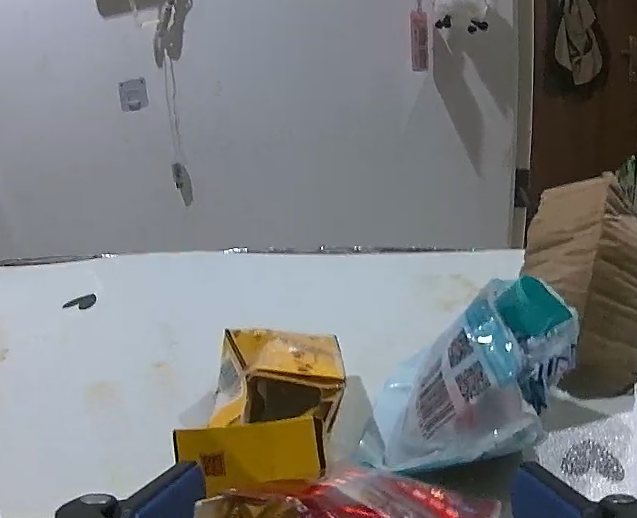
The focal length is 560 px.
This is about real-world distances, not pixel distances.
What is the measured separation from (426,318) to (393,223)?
659mm

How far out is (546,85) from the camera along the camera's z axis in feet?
9.049

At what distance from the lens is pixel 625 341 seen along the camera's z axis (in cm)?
24.6

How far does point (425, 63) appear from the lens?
871mm

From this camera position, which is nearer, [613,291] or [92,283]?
[613,291]

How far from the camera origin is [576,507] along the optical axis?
0.097 metres

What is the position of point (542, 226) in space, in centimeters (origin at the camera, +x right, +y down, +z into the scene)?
(12.6, -2.1, 30.0)

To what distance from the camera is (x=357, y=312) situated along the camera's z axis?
351 mm

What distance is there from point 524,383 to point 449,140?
78.3cm

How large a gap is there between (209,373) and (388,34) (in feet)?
2.439

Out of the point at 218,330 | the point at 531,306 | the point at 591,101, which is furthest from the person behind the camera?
the point at 591,101

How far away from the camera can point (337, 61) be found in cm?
90.2

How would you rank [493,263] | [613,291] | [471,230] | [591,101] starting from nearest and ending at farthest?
[613,291], [493,263], [471,230], [591,101]

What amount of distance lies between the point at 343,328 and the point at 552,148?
2.915m

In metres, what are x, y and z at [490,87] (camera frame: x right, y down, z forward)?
(0.280, -0.294, 0.878)

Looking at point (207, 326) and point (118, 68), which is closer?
point (207, 326)

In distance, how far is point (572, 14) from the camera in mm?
2593

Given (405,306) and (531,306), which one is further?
(405,306)

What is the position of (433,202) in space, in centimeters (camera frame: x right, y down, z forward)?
(19.9, -10.0, 96.2)

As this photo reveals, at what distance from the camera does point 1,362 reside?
12.69 inches

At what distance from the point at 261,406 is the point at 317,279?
0.204 meters

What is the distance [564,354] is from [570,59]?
2.987 metres

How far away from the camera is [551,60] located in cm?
271.4
